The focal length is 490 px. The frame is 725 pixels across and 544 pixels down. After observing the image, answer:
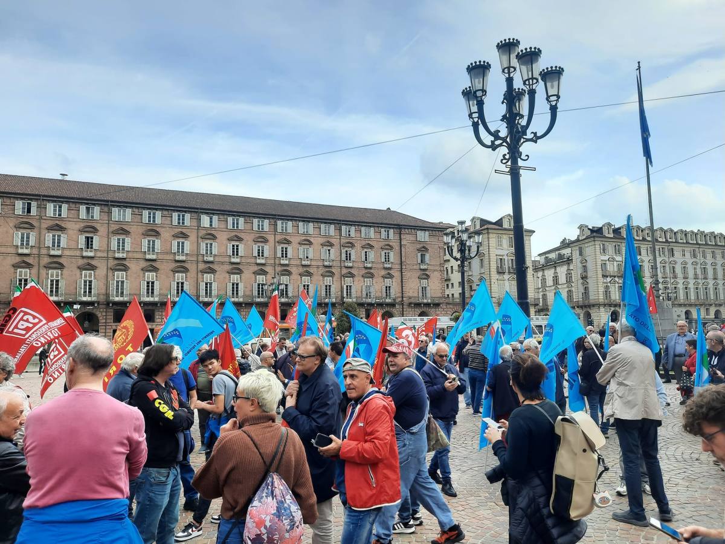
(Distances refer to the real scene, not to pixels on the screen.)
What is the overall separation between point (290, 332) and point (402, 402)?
42506 millimetres

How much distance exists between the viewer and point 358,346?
8227 mm

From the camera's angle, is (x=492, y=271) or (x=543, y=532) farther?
(x=492, y=271)

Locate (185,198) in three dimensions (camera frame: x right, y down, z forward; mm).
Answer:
(-20631, -8541, 56844)

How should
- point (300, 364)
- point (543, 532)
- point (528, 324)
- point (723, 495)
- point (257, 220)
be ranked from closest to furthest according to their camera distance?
1. point (543, 532)
2. point (300, 364)
3. point (723, 495)
4. point (528, 324)
5. point (257, 220)

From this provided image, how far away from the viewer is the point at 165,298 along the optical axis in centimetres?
5250

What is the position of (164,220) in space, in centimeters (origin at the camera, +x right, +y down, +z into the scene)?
(-2176, -568, 5372)

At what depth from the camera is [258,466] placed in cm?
275

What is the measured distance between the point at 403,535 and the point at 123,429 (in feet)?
11.1

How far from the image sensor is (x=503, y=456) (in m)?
3.25

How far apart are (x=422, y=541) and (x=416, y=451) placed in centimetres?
92

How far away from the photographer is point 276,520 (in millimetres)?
2676

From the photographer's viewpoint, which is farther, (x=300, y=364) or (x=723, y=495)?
(x=723, y=495)

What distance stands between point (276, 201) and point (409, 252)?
18818mm

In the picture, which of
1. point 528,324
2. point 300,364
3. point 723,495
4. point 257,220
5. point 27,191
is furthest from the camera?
point 257,220

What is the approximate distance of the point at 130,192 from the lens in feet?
179

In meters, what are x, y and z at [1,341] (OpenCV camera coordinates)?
(-4.71, 0.91, 6.38)

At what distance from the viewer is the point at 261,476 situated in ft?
9.03

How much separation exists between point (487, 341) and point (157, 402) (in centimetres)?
753

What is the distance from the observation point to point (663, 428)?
8812 mm

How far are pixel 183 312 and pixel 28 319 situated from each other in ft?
6.52

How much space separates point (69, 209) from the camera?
164ft

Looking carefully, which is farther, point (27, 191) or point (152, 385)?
point (27, 191)
